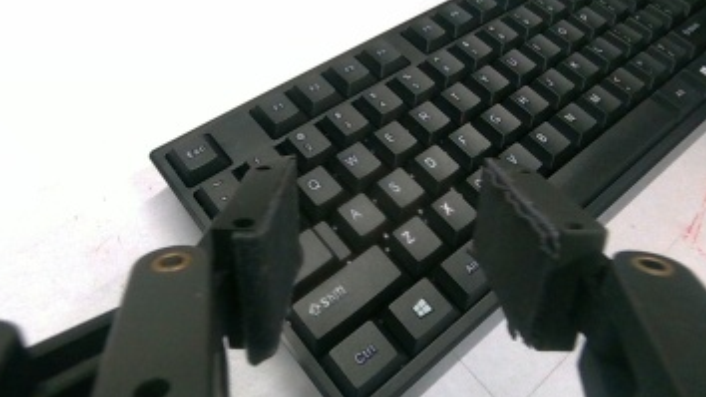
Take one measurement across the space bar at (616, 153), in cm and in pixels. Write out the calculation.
Real span ≈ 1.6 cm
Edge pixels: (603, 137), (629, 167)
Span in pixels = √((629 − 603)² + (167 − 137)²) = 40 px
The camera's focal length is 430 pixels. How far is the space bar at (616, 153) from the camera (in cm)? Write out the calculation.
Depth = focal length × real span / span in pixels = 430 × 1.6 / 40 = 17.2 cm
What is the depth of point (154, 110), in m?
0.200
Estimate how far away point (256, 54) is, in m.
0.222
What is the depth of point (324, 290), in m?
0.140
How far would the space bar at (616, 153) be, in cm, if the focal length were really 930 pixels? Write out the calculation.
Depth = focal length × real span / span in pixels = 930 × 1.6 / 40 = 37.2 cm
